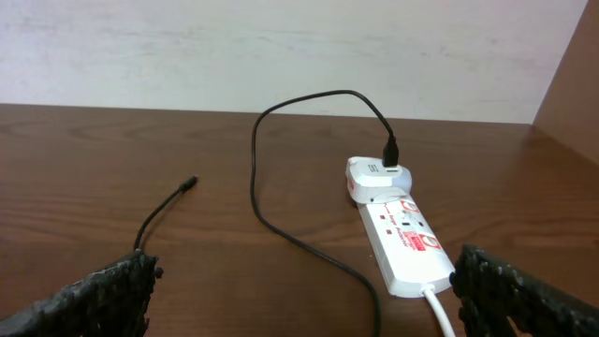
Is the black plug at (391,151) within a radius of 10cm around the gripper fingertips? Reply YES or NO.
NO
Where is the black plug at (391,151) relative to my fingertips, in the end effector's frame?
right: 10.5cm, down: 5.4cm, forward: 24.7cm
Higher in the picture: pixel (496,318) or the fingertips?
the fingertips
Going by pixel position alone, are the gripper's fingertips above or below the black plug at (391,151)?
below
